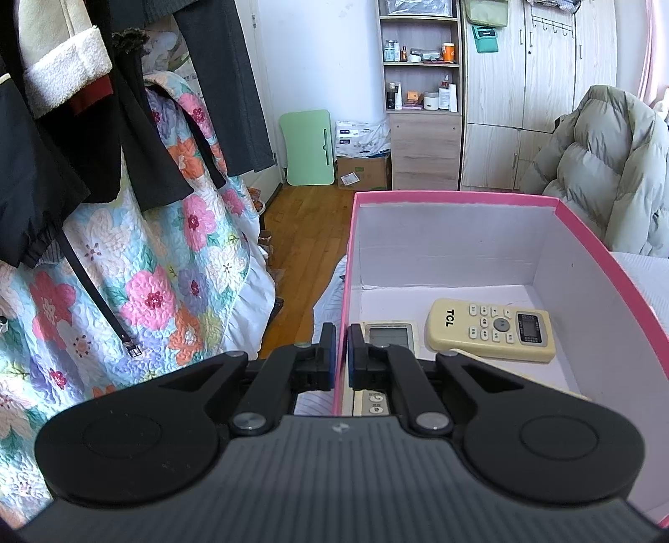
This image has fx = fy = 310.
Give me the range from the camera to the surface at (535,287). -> Approx. 30 centimeters
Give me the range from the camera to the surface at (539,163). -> Approx. 113 centimeters
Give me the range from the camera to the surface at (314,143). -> Approx. 223 centimeters
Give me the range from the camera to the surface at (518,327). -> Approx. 25 centimeters
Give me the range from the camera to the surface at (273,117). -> Approx. 215 centimeters
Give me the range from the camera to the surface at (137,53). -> Approx. 55 centimeters
